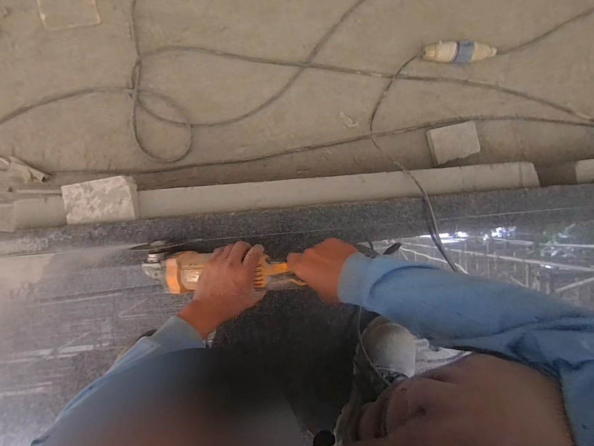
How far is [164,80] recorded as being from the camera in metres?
0.73

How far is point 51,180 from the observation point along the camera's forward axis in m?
0.71

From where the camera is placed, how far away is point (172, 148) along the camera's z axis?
0.74m

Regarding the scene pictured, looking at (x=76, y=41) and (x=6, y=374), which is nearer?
(x=6, y=374)

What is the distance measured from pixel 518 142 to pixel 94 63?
1207 millimetres

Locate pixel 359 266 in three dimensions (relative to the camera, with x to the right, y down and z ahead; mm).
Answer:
(79, 55, 346)

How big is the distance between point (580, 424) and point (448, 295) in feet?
0.42

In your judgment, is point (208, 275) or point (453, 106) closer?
point (208, 275)

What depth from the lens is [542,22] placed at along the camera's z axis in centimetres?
81.1

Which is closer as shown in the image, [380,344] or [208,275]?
[208,275]

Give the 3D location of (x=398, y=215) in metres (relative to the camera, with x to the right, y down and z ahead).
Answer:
(0.219, -0.016, 0.586)

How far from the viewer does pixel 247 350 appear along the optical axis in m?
0.56

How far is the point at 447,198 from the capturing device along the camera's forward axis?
59.3 cm

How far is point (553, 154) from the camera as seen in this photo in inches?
31.84

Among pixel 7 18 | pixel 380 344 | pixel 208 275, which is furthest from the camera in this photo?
pixel 7 18

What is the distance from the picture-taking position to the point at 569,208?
2.004 feet

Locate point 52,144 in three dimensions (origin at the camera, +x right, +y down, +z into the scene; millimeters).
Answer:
(-647, -207, 723)

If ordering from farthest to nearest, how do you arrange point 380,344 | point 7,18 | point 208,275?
1. point 7,18
2. point 380,344
3. point 208,275

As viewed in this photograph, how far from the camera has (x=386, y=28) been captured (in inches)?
31.46

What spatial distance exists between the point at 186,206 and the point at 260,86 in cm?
40.2

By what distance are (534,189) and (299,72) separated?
64.0 cm

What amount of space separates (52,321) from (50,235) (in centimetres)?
17.1

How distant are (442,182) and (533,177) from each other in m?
0.21
